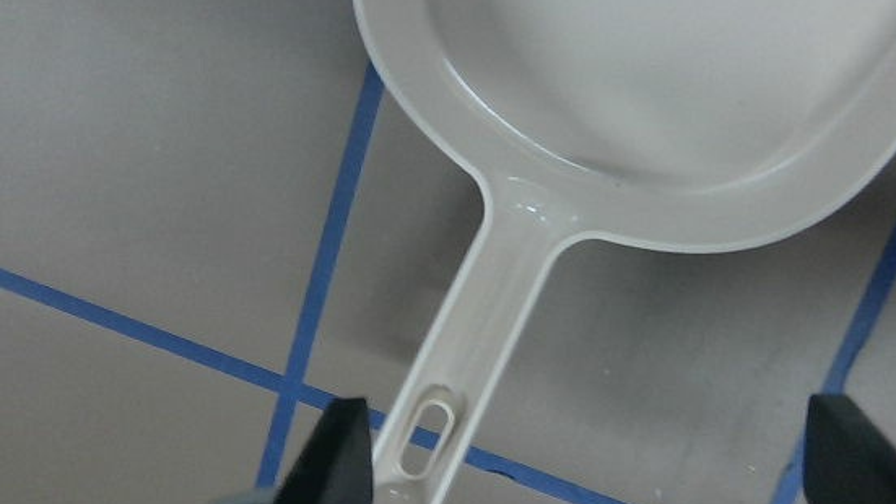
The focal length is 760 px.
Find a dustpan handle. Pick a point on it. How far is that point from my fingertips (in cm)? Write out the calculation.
Where the fingertips would meet: pixel (588, 410), depth ≈ 15.9 cm
Dustpan handle: pixel (526, 231), depth ≈ 28.1 cm
Forward = object depth - fingertip depth = 28.1 - 15.9 = 12.2 cm
Right of the fingertips ≈ -1.4 cm
Down from the fingertips ≈ -3.6 cm
Straight-line distance = √(forward² + right² + down²) = √(12.2² + (-1.4)² + (-3.6)²) = 12.8 cm
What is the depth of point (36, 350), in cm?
37.5
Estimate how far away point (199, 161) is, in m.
0.349
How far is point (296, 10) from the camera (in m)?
0.332
